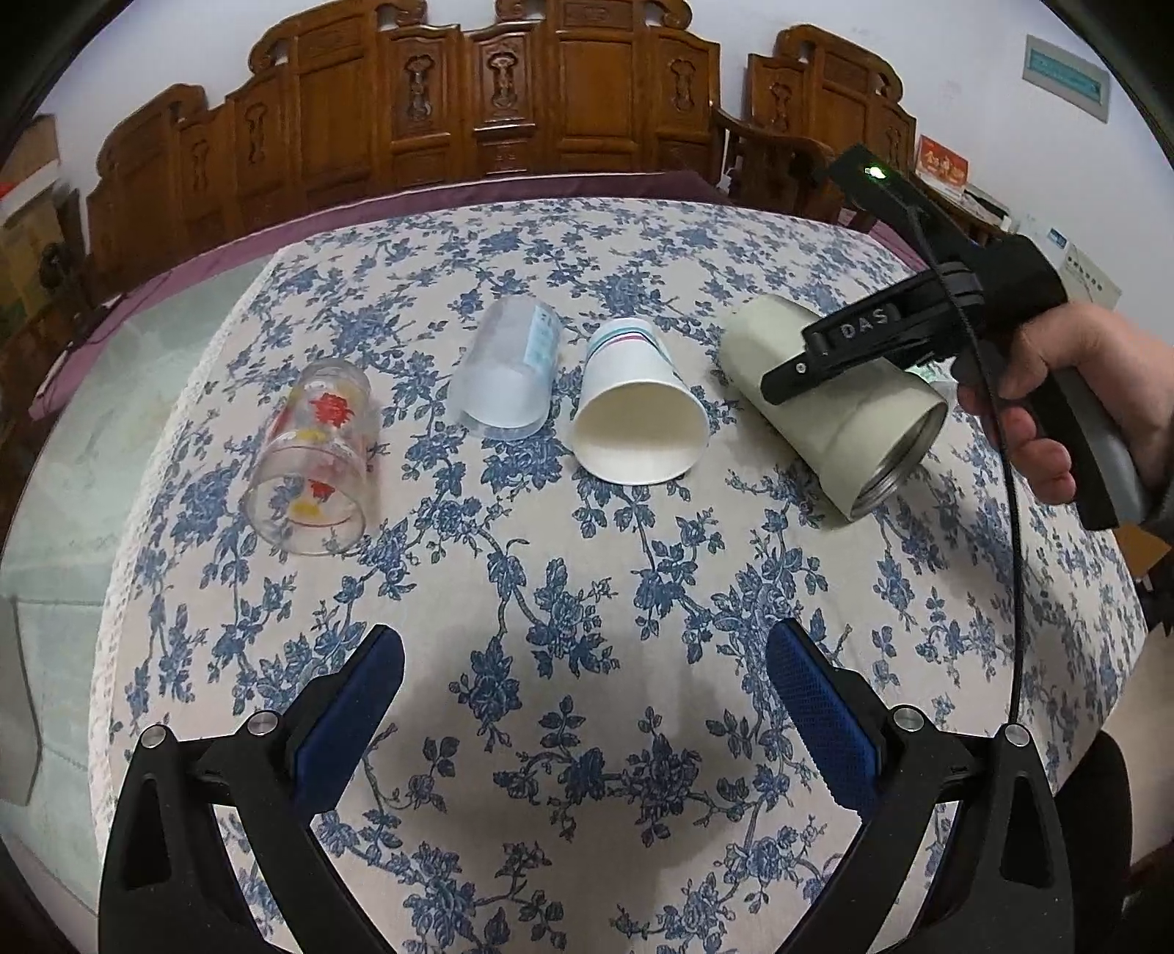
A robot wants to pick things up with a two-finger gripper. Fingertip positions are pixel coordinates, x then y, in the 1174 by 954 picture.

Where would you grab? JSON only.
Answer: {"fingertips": [[549, 384], [699, 389]]}

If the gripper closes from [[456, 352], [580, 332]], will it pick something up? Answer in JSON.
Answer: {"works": true}

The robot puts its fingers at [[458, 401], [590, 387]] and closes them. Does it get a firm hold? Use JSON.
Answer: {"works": false, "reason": "blocked"}

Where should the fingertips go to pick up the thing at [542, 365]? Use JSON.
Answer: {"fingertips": [[462, 352], [580, 343]]}

